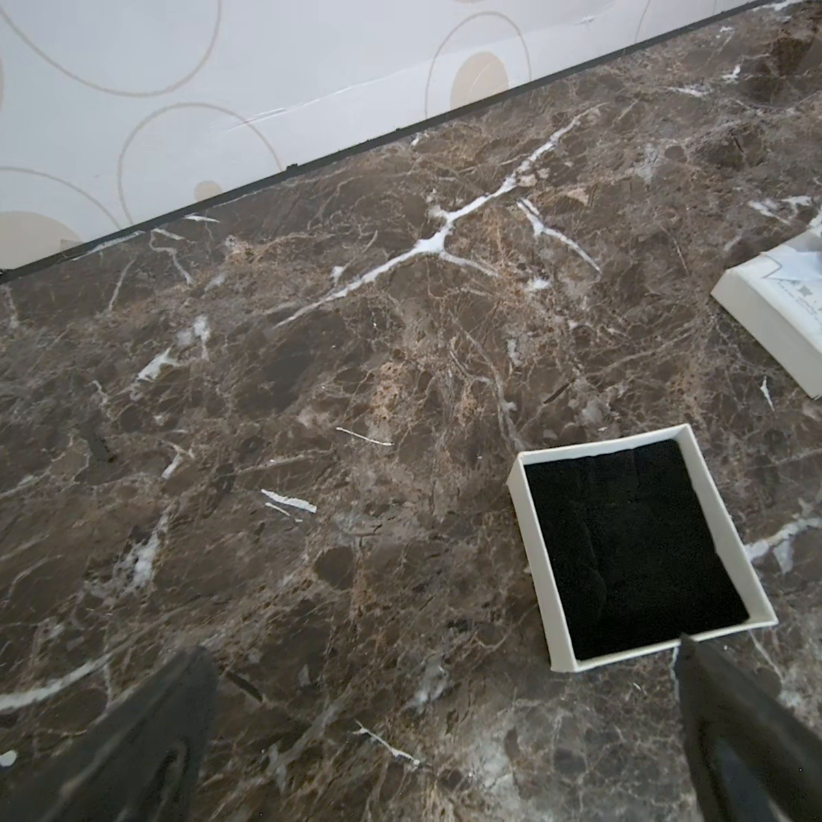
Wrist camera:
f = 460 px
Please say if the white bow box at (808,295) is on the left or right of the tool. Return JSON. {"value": "right"}
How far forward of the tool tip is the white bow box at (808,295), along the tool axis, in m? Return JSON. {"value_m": 0.172}
